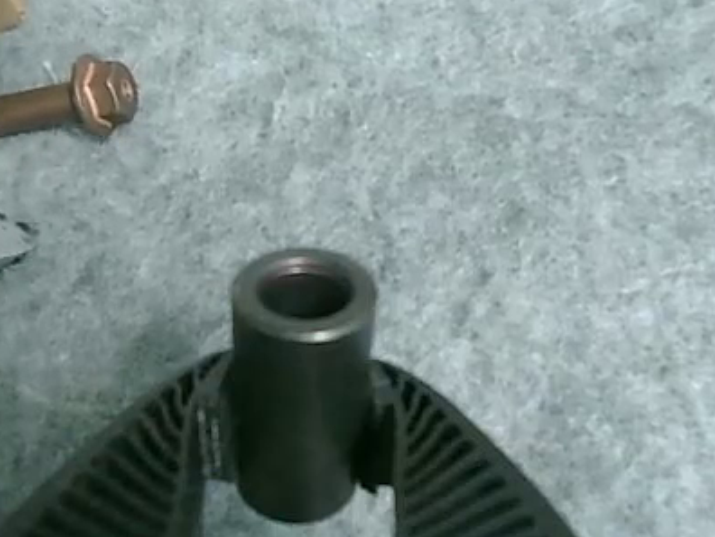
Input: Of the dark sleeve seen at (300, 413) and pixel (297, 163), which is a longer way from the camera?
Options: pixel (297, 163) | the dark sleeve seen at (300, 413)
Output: pixel (297, 163)
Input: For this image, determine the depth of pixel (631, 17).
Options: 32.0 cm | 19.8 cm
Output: 19.8 cm
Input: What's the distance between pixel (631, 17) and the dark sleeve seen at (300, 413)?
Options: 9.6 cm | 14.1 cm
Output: 14.1 cm
